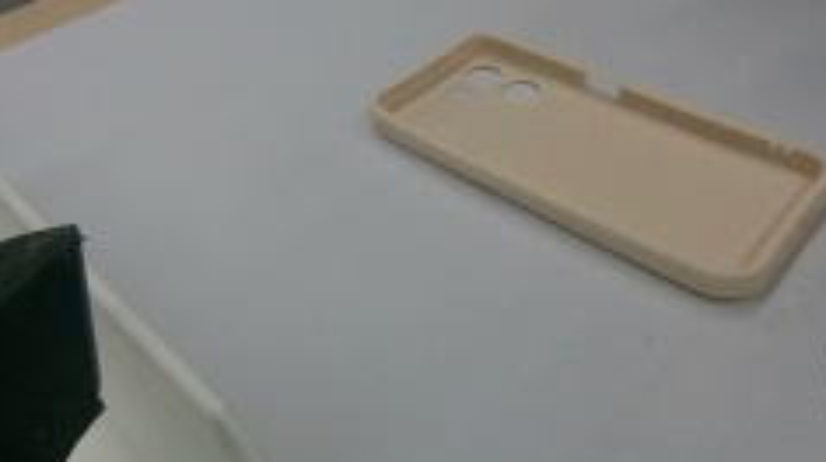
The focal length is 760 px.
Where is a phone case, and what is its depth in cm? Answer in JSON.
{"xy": [694, 194], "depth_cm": 28.2}
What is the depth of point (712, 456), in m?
0.20
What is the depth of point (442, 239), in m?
0.27
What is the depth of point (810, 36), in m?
0.36
